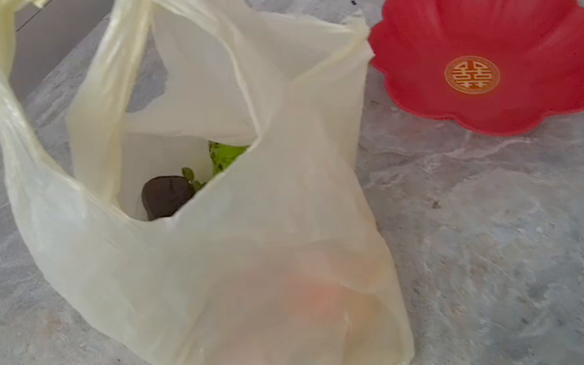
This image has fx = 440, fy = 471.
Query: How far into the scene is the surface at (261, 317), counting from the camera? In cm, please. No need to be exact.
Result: Roughly 29 centimeters from the viewpoint.
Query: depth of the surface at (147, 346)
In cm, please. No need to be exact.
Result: Looks like 23 centimeters.
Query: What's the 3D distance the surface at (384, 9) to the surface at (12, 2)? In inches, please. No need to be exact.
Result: That's roughly 19 inches.
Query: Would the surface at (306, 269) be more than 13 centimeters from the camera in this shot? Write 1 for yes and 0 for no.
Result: 1
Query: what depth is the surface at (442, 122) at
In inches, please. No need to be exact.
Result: Maybe 21 inches.
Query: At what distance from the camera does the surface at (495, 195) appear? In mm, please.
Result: Its depth is about 477 millimeters.
